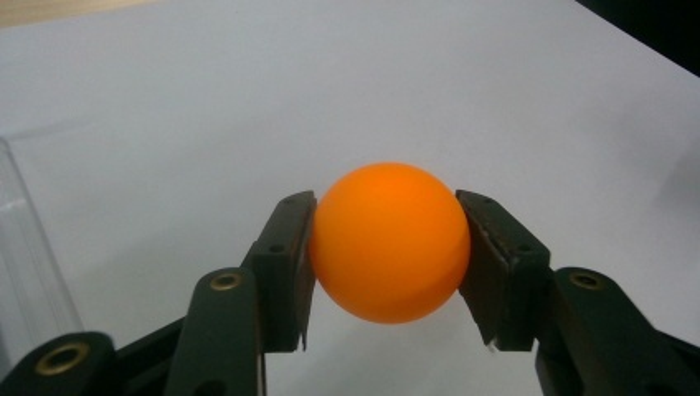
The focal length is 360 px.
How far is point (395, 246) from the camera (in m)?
0.069
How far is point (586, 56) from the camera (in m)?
0.388
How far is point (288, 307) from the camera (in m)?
0.072
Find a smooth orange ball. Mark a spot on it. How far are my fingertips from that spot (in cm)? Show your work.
Where the fingertips would meet: at (380, 221), depth: about 11.4 cm
Smooth orange ball: at (390, 235), depth: about 7.0 cm
Ahead = object depth - fingertip depth = 7.0 - 11.4 = -4.4 cm
Right of the fingertips: about -0.2 cm
Down from the fingertips: about 0.0 cm
Straight-line distance = sqrt(ahead^2 + right^2 + down^2) = sqrt((-4.4)^2 + (-0.2)^2 + 0.0^2) = 4.4 cm
